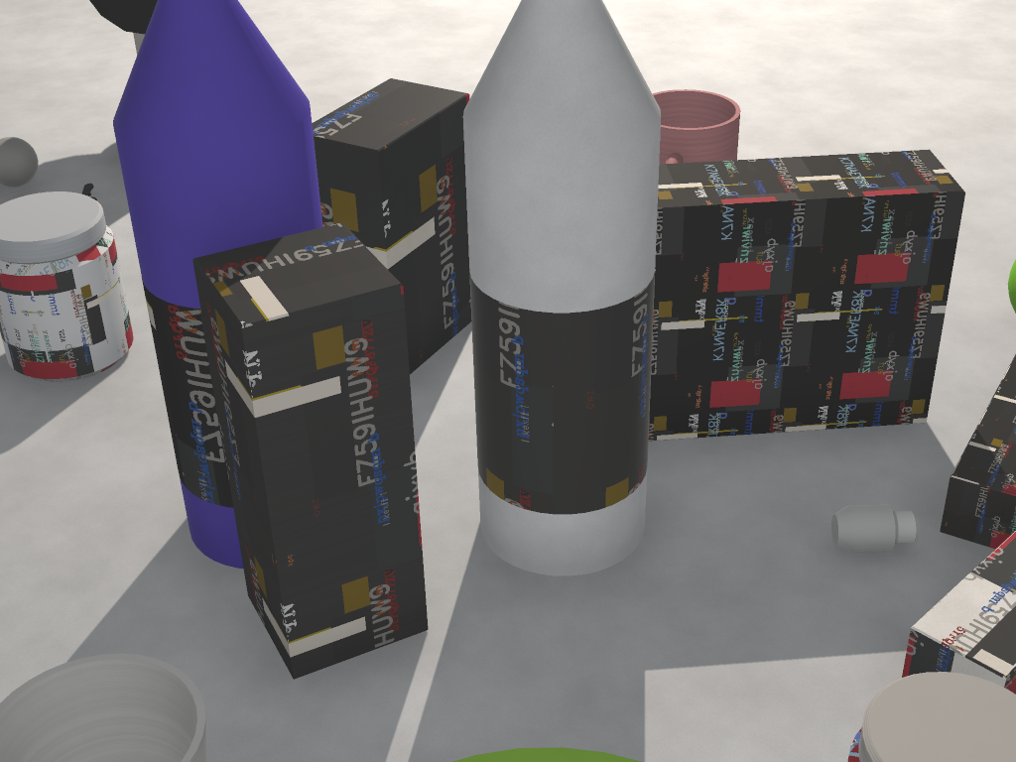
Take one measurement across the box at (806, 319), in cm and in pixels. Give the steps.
True size ≈ 15.8 cm
Opposite edges: (798, 157), (813, 430)
Size in pixels = √((813 - 798)² + (430 - 157)²) = 273 px
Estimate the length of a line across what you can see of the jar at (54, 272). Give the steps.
True size ≈ 11.8 cm
Opposite edges: (39, 193), (75, 379)
Size in pixels = √((75 - 39)² + (379 - 193)²) = 189 px
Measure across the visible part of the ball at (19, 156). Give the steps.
True size ≈ 3.7 cm
Opposite edges: (19, 138), (19, 186)
Size in pixels = 186 - 138 = 48 px
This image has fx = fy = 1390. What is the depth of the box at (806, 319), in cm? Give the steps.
Depth = focal length · true size / size in pixels = 1390 · 15.8 / 273 = 80.4 cm
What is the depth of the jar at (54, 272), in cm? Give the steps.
Depth = focal length · true size / size in pixels = 1390 · 11.8 / 189 = 86.8 cm
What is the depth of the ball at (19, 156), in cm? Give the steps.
Depth = focal length · true size / size in pixels = 1390 · 3.7 / 48 = 107.1 cm
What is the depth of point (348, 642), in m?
0.655
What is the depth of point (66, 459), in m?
0.804
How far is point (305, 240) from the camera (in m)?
0.607
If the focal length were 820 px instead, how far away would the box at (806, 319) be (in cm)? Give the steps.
Depth = focal length · true size / size in pixels = 820 · 15.8 / 273 = 47.5 cm
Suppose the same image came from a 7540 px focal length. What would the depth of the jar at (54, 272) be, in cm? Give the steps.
Depth = focal length · true size / size in pixels = 7540 · 11.8 / 189 = 470.8 cm
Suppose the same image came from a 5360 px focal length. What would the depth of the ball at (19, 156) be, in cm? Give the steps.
Depth = focal length · true size / size in pixels = 5360 · 3.7 / 48 = 413.2 cm
